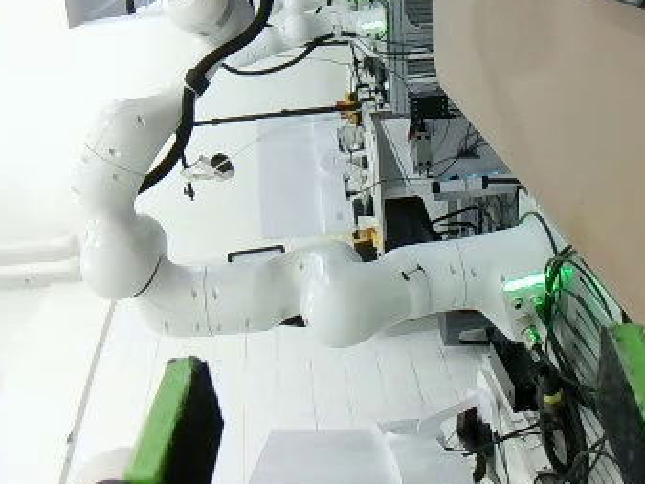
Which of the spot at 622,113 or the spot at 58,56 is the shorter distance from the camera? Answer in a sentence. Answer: The closer one is the spot at 622,113.
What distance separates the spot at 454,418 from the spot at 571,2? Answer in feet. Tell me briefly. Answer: roughly 3.4 feet
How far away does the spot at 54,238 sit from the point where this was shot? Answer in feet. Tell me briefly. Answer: Close to 15.3 feet.
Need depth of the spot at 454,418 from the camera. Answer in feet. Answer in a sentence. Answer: It's about 4.5 feet away.
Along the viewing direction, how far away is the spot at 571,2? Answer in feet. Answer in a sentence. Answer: I'd say 1.6 feet.
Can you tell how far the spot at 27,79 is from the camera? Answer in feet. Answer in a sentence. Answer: It's about 13.5 feet away.
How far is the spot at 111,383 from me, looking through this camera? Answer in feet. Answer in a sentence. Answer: It's about 12.7 feet away.
